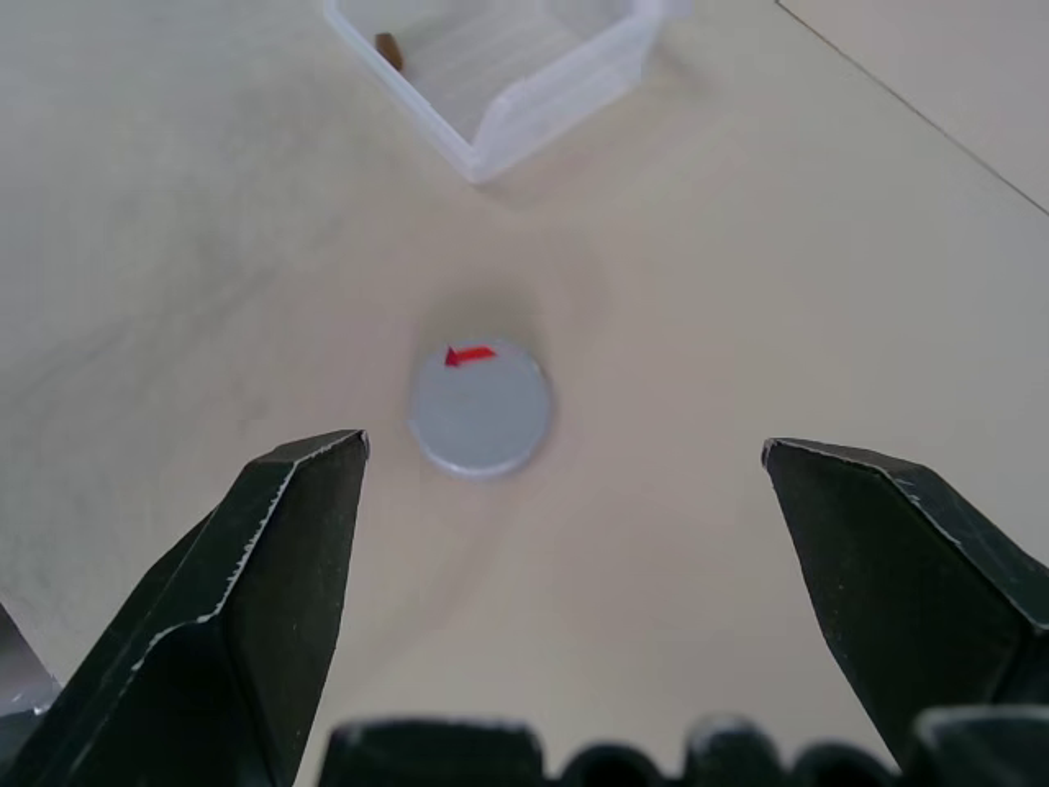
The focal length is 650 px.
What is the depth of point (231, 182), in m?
0.264
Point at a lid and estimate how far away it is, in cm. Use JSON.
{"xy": [477, 404], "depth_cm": 23.4}
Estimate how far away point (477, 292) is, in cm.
25.3
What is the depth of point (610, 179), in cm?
27.8
